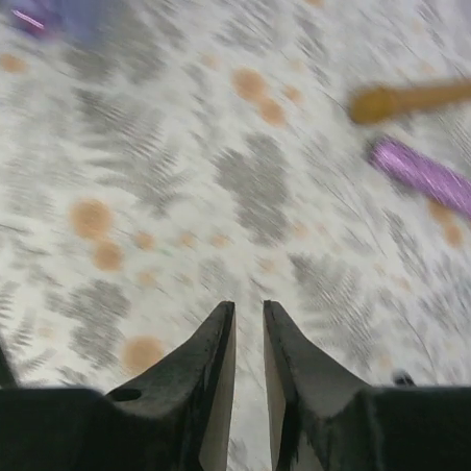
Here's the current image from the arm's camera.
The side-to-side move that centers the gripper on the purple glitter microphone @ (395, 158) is 170 mm right.
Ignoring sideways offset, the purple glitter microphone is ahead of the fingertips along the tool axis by 345 mm.
